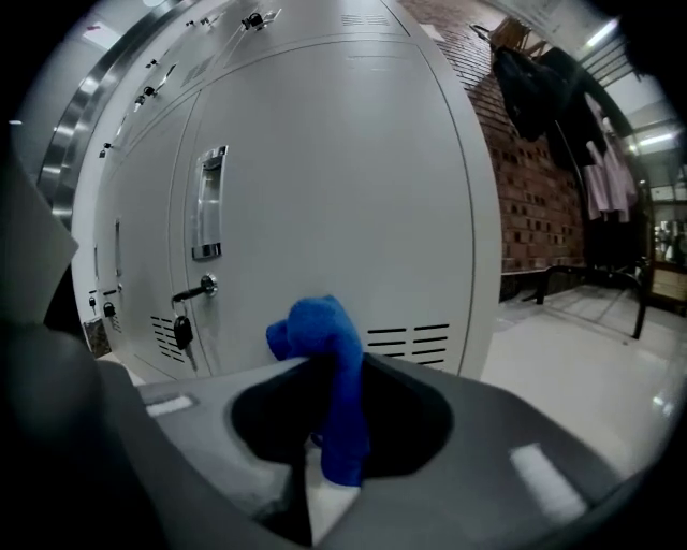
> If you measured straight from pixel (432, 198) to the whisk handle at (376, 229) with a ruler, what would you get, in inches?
No whisk handle in this image.
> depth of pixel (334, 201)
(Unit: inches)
4.3
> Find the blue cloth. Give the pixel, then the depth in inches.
(346, 392), 3.5 inches
